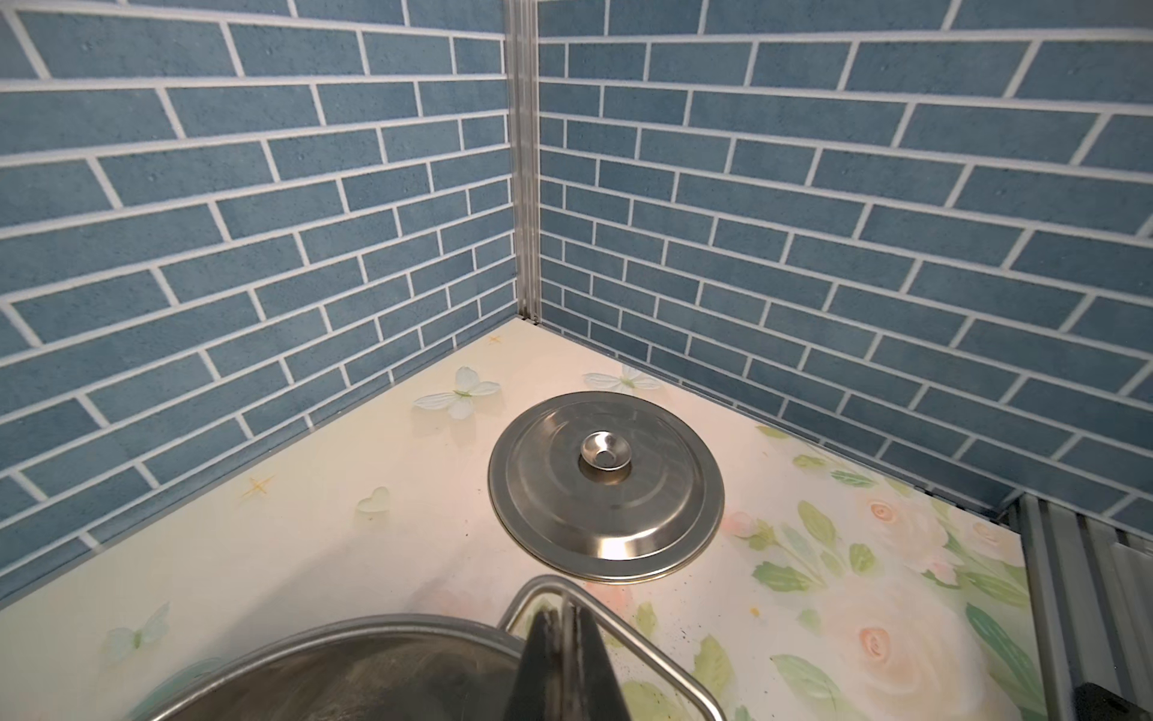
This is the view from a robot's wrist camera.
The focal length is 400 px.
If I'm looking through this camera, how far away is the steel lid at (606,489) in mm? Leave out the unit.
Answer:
428
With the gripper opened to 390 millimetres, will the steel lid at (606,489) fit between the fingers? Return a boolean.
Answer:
true
